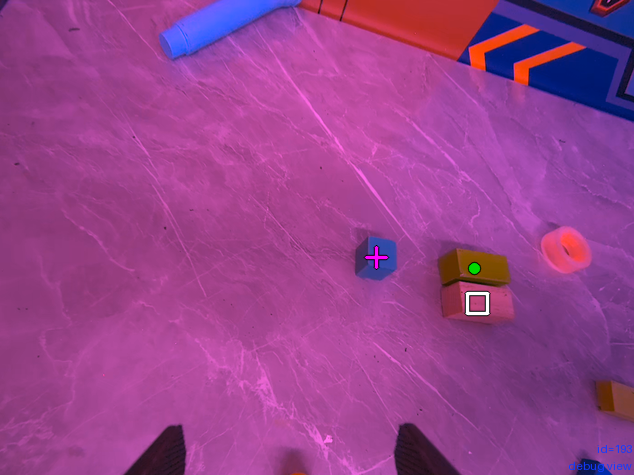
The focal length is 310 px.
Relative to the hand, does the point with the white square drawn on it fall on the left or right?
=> right
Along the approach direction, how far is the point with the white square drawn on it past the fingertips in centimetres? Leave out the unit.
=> 19.1
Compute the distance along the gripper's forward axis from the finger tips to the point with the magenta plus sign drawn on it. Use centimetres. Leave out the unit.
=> 20.4
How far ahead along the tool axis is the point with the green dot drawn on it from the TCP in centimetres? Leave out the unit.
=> 21.7
